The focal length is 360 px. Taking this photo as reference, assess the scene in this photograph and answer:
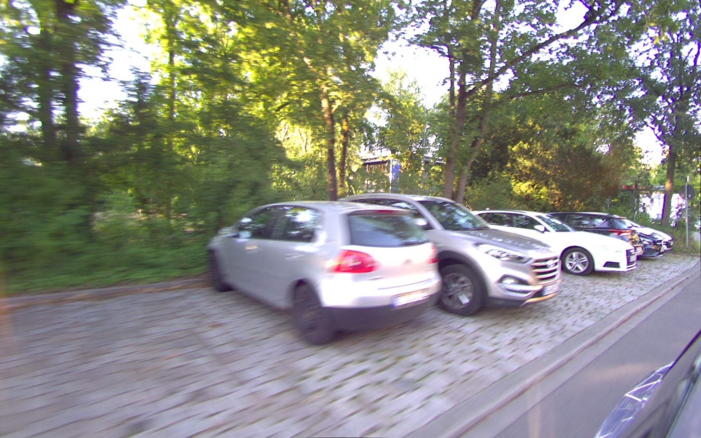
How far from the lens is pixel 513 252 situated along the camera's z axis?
4.67 metres

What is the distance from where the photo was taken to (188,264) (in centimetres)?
644

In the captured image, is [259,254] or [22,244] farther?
[22,244]

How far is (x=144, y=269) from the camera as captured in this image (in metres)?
5.98

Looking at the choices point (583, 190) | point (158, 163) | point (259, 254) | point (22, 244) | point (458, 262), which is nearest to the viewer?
point (259, 254)

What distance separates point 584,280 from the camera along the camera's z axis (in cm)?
777

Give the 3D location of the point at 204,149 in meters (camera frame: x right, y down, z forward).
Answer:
(-3.05, -1.36, 7.83)

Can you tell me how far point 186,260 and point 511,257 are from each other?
5481mm

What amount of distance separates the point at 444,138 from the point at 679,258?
8.74 meters

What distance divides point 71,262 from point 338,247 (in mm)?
4633

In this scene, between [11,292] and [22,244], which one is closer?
[11,292]

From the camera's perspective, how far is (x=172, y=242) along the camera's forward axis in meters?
7.00

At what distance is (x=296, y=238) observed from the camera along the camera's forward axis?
4.13 metres

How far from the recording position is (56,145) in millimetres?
8171

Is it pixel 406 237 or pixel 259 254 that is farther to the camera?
pixel 259 254

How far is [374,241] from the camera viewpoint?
3655 millimetres

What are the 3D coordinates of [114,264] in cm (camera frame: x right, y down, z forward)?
(-384, 79, 600)

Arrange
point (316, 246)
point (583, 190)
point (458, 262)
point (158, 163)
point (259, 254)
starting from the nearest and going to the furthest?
point (316, 246) → point (259, 254) → point (458, 262) → point (158, 163) → point (583, 190)

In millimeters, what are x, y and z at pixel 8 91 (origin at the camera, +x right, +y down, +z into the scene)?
(-5872, -2070, 6304)

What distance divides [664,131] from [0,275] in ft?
61.7

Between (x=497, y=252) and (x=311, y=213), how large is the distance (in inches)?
100.0

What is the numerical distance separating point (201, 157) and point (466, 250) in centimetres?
698

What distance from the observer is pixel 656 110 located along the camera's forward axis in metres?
13.5
